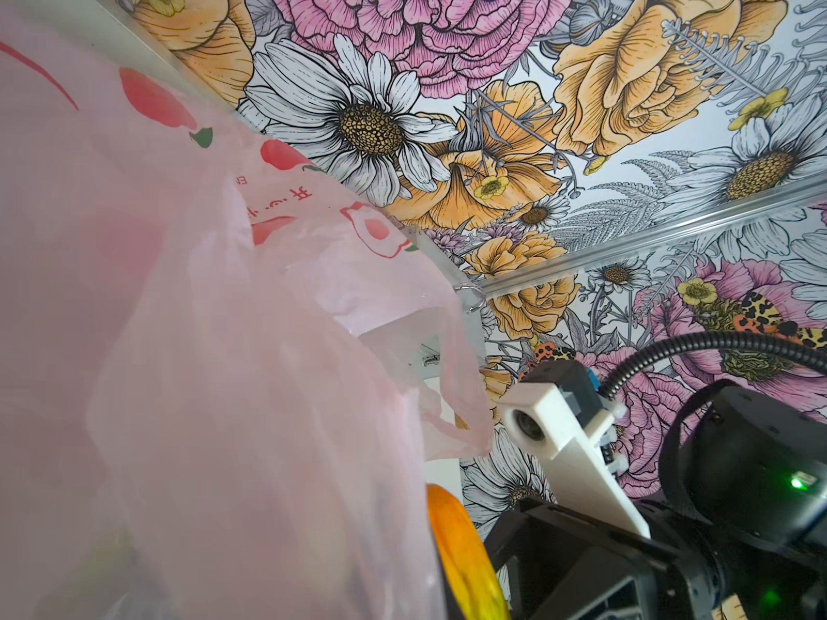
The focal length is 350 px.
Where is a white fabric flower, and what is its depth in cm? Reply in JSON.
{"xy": [339, 114], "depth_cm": 52.0}
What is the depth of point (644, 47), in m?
0.463
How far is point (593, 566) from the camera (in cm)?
16.2
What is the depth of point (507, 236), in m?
0.803
